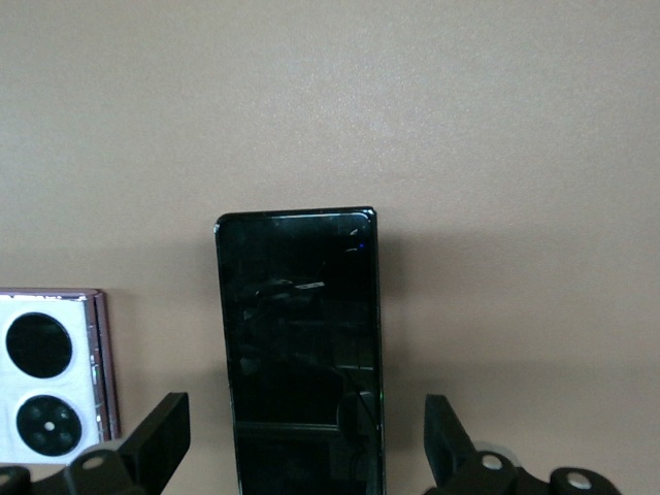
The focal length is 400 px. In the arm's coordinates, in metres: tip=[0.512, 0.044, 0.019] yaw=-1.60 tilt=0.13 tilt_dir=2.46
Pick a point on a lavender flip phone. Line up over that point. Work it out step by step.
Lavender flip phone: at (52, 375)
Where the gripper would land: (312, 386)
Gap right in the image ≈ -0.123 m
Gap up in the image ≈ 0.003 m
Image right, in the arm's axes = (cos(yaw), sin(yaw)) = (cos(-1.60), sin(-1.60)) = (-0.029, -1.000)
Image up, in the arm's axes = (-sin(yaw), cos(yaw)) = (1.000, -0.029)
Move = gap right × image right + gap up × image up = -0.123 × (-0.029, -1.000) + 0.003 × (1.000, -0.029) = (0.007, 0.123) m
Goal = tip + move = (0.512, 0.044) + (0.007, 0.123) = (0.519, 0.167) m
Length of the move = √(0.007² + 0.123²) = 0.123 m
Lined up already (within 0.02 m)? 0.123 ≥ 0.02, so no
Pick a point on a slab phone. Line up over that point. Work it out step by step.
Slab phone: at (300, 351)
Where the gripper would land: (312, 386)
Gap right in the image ≈ -0.004 m
Gap up in the image ≈ 0.017 m
Image right, in the arm's axes = (cos(yaw), sin(yaw)) = (cos(-1.60), sin(-1.60)) = (-0.029, -1.000)
Image up, in the arm's axes = (-sin(yaw), cos(yaw)) = (1.000, -0.029)
Move = gap right × image right + gap up × image up = -0.004 × (-0.029, -1.000) + 0.017 × (1.000, -0.029) = (0.017, 0.004) m
Goal = tip + move = (0.512, 0.044) + (0.017, 0.004) = (0.529, 0.048) m
Length of the move = √(0.017² + 0.004²) = 0.017 m
Lined up already (within 0.02 m)? 0.017 < 0.02, so yes
